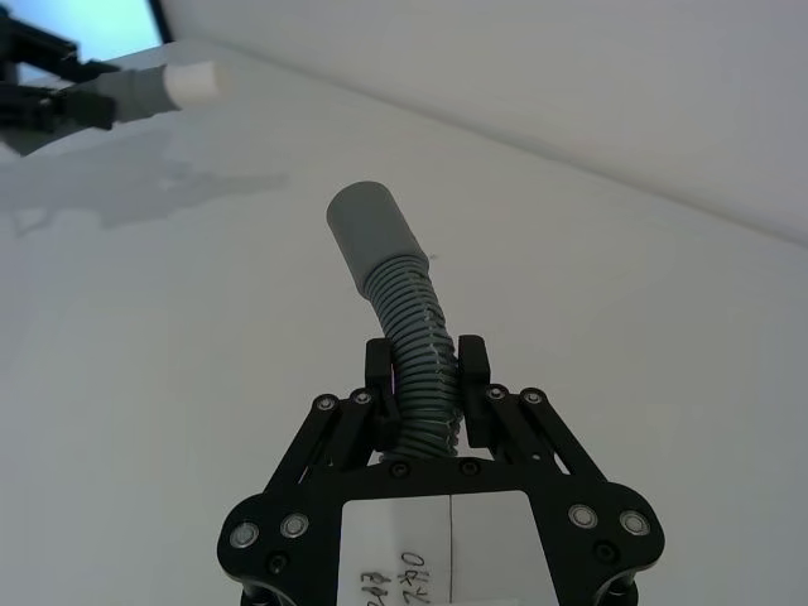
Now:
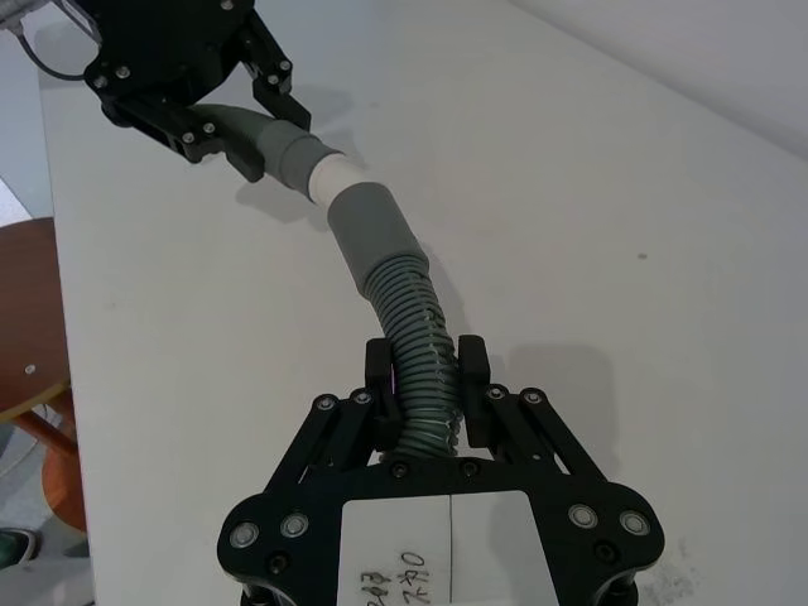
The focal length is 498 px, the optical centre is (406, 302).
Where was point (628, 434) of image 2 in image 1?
hidden
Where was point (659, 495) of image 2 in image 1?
hidden
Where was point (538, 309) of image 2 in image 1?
[318, 338]
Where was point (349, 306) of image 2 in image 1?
[129, 385]
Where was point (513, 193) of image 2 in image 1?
[279, 243]
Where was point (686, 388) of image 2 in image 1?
hidden
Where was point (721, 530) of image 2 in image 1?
hidden
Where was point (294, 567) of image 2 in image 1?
on the gripper
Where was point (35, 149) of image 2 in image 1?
out of view
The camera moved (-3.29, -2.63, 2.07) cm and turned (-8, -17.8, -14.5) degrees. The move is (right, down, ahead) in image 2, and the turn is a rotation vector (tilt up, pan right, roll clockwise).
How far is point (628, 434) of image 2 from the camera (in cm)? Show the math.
Same point in image 1: hidden, so can't triangulate
Depth by eye ≈ 23.3 cm
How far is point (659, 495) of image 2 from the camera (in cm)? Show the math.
Same point in image 1: hidden, so can't triangulate
Depth by eye ≈ 21.5 cm
